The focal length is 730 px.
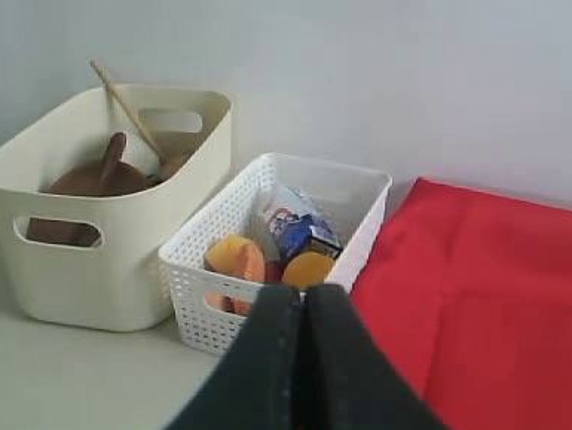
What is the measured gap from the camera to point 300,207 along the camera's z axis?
730mm

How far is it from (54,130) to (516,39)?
0.465 metres

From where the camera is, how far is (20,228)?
25.31 inches

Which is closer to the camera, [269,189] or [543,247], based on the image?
[543,247]

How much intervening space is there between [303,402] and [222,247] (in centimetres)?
57.8

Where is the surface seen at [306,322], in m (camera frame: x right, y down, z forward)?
(0.003, 0.015, 0.104)

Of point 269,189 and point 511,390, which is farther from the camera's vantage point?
point 269,189

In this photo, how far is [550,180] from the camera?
2.344 ft

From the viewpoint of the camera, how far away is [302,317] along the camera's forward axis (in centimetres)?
10.4

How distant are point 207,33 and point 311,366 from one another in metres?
0.692

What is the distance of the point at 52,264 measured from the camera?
64.0 centimetres

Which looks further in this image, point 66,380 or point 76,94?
point 76,94

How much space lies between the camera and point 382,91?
721 millimetres

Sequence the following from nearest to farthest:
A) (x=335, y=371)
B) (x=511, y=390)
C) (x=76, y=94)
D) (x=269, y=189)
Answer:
(x=335, y=371) < (x=511, y=390) < (x=269, y=189) < (x=76, y=94)

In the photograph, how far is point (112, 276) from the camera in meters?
0.631

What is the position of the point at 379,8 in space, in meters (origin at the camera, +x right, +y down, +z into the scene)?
(0.088, -0.195, 0.674)

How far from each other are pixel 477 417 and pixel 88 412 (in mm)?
295

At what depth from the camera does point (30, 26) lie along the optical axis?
2.704ft

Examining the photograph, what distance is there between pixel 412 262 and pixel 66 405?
319 millimetres

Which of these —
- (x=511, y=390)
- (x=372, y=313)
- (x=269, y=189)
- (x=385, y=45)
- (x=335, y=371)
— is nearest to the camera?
(x=335, y=371)

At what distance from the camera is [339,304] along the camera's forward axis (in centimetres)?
10.9

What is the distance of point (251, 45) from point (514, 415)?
1.383 feet

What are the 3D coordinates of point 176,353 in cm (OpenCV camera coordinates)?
(-9.4, 11.7, 64.6)
